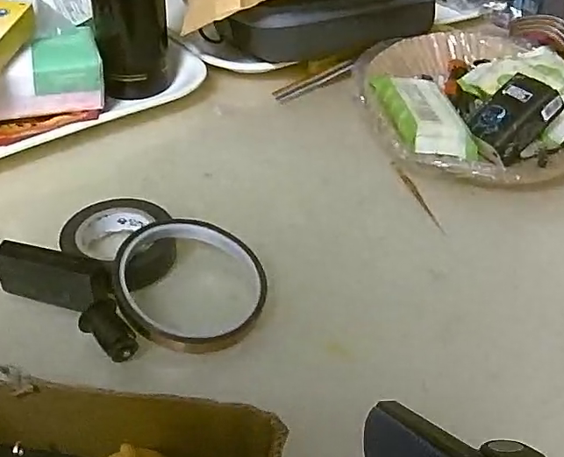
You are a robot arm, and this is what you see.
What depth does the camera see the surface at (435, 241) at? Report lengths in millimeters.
437
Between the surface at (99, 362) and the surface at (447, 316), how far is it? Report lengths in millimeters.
204
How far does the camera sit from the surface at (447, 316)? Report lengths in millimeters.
385
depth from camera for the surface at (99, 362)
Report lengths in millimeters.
348
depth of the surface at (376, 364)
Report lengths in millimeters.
356
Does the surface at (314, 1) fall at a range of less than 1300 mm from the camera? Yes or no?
Yes
